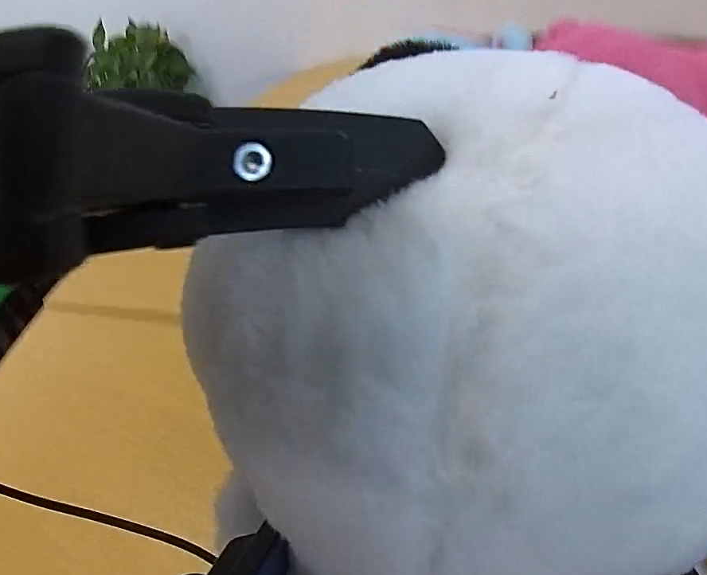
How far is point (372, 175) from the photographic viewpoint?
7.3cm

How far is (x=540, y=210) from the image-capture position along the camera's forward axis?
0.227ft

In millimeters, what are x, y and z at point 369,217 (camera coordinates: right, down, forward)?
(2, -11, 77)

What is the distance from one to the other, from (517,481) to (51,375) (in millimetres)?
532

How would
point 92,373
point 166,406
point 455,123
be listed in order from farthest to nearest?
point 92,373 → point 166,406 → point 455,123

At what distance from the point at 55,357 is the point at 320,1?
89.3cm

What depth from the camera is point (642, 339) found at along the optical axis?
63 millimetres

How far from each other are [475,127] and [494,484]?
0.193ft

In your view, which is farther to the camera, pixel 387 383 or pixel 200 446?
pixel 200 446

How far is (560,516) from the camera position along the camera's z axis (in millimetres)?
65

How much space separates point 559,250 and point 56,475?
1.380ft

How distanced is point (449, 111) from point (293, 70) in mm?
1179

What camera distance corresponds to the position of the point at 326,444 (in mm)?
81

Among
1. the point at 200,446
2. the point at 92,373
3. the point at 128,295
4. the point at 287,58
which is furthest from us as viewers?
the point at 287,58

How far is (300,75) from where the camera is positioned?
1057 mm

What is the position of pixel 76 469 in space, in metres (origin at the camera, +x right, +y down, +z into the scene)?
(-0.231, 0.131, 0.331)

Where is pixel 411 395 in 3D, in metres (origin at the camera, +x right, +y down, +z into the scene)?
(0.009, 0.017, 0.074)

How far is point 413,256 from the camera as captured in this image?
0.074 metres

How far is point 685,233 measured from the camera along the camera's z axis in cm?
6.4

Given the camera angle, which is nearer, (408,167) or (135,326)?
(408,167)

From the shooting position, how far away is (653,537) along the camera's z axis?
0.199ft

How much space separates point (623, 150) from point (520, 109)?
19 mm

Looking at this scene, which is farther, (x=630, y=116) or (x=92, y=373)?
(x=92, y=373)
